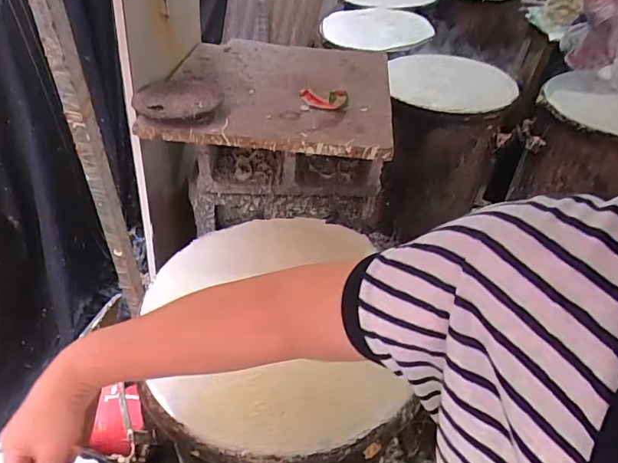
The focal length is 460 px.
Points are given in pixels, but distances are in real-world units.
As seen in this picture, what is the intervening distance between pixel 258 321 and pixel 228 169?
63.6cm

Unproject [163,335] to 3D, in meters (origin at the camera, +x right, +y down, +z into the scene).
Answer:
(-0.126, 0.090, 0.394)

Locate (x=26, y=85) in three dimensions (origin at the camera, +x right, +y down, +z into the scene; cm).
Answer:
(-79.9, -41.2, 127.9)

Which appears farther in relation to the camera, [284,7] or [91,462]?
[284,7]

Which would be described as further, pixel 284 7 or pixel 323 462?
pixel 284 7

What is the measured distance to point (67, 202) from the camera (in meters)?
1.57

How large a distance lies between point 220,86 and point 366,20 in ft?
3.23

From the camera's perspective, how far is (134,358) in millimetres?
393

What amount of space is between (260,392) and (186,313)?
18.9 cm

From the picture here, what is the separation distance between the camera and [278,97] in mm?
841

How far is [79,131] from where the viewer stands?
0.96 m

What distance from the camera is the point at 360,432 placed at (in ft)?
1.68

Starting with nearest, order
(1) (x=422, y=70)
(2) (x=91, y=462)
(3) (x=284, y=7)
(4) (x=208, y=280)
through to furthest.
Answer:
(2) (x=91, y=462) → (4) (x=208, y=280) → (1) (x=422, y=70) → (3) (x=284, y=7)

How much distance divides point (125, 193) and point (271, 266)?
3.901 ft

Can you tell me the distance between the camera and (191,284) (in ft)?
2.13

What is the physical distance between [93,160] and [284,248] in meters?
0.57

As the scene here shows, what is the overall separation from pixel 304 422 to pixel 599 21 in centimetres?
159.3

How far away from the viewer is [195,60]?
0.95 metres

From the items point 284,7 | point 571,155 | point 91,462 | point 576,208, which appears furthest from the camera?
point 284,7

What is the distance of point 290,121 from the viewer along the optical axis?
796 mm

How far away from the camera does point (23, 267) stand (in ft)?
4.48

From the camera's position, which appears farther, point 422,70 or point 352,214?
point 422,70

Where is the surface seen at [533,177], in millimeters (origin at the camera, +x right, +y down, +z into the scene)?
(633, -153, 1346)
